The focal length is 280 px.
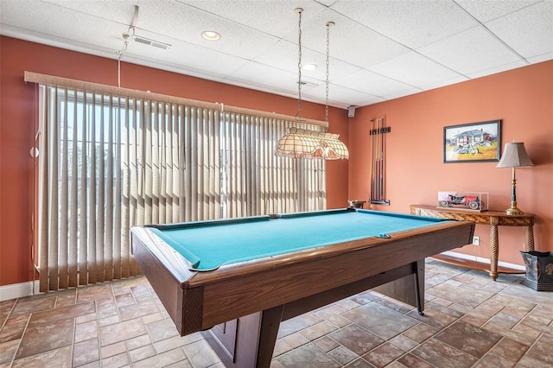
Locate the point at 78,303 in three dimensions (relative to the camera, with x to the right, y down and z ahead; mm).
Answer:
(-1871, 1129, 2682)

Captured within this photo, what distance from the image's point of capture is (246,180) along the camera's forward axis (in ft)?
13.6

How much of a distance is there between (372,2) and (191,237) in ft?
7.33

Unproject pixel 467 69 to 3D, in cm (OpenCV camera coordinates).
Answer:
(239, -143, 355)

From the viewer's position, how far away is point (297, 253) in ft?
4.69

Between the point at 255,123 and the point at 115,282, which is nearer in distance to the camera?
the point at 115,282

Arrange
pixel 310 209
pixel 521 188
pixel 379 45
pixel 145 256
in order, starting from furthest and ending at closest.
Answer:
pixel 310 209
pixel 521 188
pixel 379 45
pixel 145 256

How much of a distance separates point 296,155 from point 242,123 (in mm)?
1820

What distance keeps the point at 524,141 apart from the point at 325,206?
113 inches

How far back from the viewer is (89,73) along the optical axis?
3.10 metres

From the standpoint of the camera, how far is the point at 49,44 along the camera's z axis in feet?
9.45

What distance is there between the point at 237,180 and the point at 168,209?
102cm

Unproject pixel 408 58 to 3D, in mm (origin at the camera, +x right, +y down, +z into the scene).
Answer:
(1505, -1436, 3246)

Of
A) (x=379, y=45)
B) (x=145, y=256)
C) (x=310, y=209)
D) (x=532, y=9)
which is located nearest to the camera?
(x=145, y=256)

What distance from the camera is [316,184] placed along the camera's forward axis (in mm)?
5000

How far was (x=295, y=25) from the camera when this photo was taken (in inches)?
99.9

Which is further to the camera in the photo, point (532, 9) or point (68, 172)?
point (68, 172)

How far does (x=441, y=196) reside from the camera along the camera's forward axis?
13.3ft

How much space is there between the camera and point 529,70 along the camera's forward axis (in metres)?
3.40

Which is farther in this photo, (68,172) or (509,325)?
(68,172)

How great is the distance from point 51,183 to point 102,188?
44cm

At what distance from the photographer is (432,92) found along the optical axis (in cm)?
434

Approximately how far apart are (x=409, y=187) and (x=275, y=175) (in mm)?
2216
